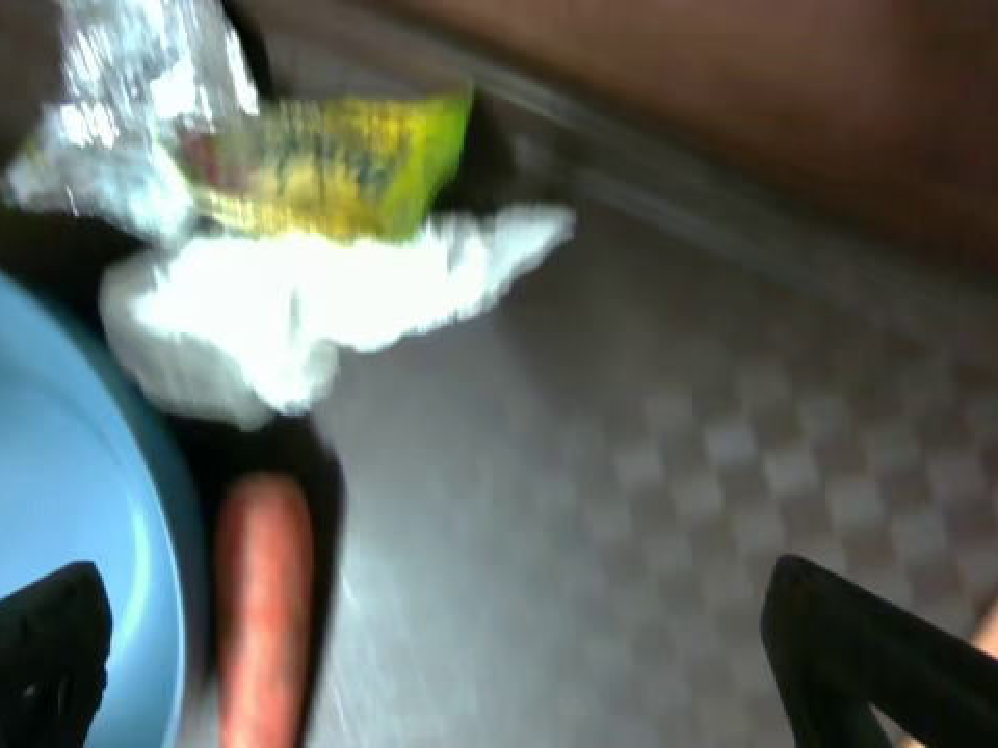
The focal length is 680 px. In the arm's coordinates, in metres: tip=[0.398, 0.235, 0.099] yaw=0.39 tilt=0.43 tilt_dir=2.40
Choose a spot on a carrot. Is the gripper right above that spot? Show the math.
Carrot: pixel (267, 557)
Where the gripper would land: (490, 477)
Error right in the image ≈ -0.058 m
Error up in the image ≈ -0.020 m
Image right, in the arm's axes = (cos(yaw), sin(yaw)) = (cos(0.39), sin(0.39)) = (0.925, 0.380)
Image up, in the arm's axes = (-sin(yaw), cos(yaw)) = (-0.380, 0.925)
Move = error right * image right + error up * image up = -0.058 * (0.925, 0.380) + (-0.020) * (-0.380, 0.925) = (-0.046, -0.041) m
Goal = tip + move = (0.398, 0.235) + (-0.046, -0.041) = (0.352, 0.194) m
Length of the move = sqrt((-0.046)^2 + (-0.041)^2) = 0.062 m
Lined up (within 0.02 m)? 0.062 >= 0.02, so no
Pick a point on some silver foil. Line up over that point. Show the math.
Silver foil: pixel (156, 73)
Where the gripper would land: (490, 477)
Error right in the image ≈ -0.094 m
Error up in the image ≈ 0.115 m
Image right, in the arm's axes = (cos(yaw), sin(yaw)) = (cos(0.39), sin(0.39)) = (0.925, 0.380)
Image up, in the arm's axes = (-sin(yaw), cos(yaw)) = (-0.380, 0.925)
Move = error right * image right + error up * image up = -0.094 * (0.925, 0.380) + 0.115 * (-0.380, 0.925) = (-0.131, 0.071) m
Goal = tip + move = (0.398, 0.235) + (-0.131, 0.071) = (0.267, 0.306) m
Length of the move = sqrt((-0.131)^2 + 0.071^2) = 0.149 m
Lined up before moving (within 0.02 m)? 0.149 >= 0.02, so no
